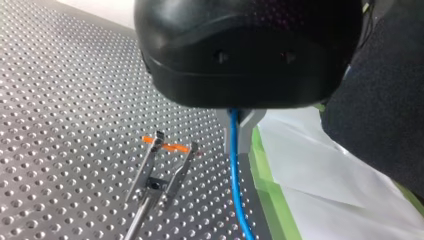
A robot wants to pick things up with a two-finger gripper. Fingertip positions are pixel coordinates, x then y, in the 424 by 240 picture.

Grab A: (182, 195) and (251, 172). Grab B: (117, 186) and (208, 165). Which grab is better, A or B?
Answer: A

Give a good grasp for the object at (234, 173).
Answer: [[214, 167], [243, 195]]

